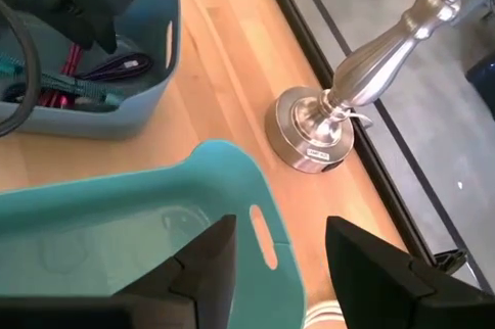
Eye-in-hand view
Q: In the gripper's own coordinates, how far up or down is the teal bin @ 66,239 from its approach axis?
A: down 11.5 cm
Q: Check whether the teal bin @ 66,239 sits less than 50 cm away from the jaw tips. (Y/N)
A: Y
